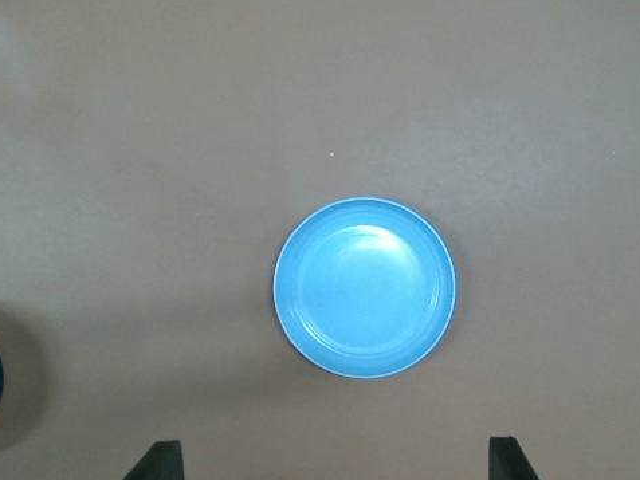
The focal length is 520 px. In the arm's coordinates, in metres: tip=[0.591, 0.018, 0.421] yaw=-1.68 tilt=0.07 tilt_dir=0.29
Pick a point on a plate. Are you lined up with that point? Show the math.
Plate: at (362, 283)
Where the gripper would land: (368, 292)
Offset right in the image: about -0.006 m
Offset up in the image: about 0.010 m
Image right, in the arm's axes = (cos(yaw), sin(yaw)) = (cos(-1.68), sin(-1.68)) = (-0.109, -0.994)
Image up, in the arm's axes = (-sin(yaw), cos(yaw)) = (0.994, -0.109)
Move = offset right * image right + offset up * image up = -0.006 * (-0.109, -0.994) + 0.010 * (0.994, -0.109) = (0.011, 0.005) m
Goal = tip + move = (0.591, 0.018) + (0.011, 0.005) = (0.602, 0.023) m
Distance to move = sqrt(0.011^2 + 0.005^2) = 0.012 m
Lined up (within 0.02 m)? 0.012 < 0.02, so yes
